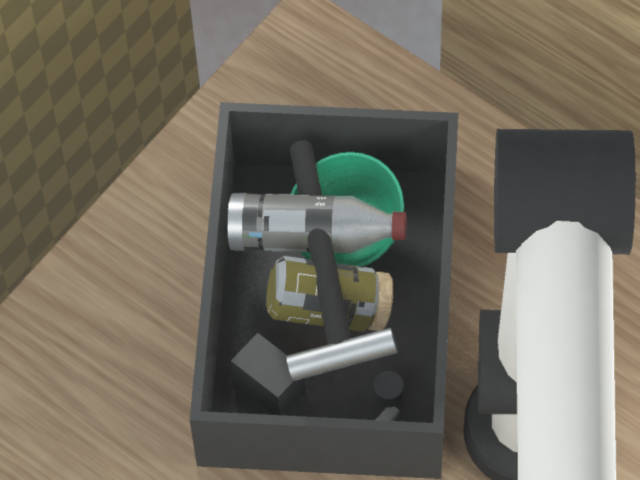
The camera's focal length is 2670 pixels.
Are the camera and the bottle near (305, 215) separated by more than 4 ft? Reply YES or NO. YES
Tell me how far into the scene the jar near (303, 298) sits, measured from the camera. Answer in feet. About 9.1 ft
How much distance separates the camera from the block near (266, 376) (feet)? About 9.3 ft
